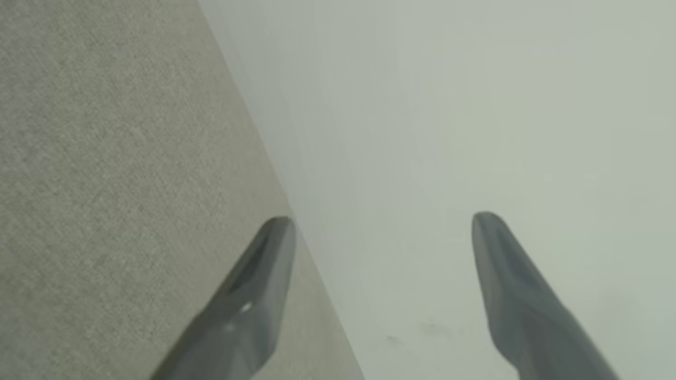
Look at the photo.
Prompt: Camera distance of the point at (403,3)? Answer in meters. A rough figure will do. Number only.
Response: 0.55

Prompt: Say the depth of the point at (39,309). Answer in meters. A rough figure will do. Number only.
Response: 0.18

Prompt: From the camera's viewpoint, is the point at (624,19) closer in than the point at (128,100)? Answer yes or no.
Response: No.

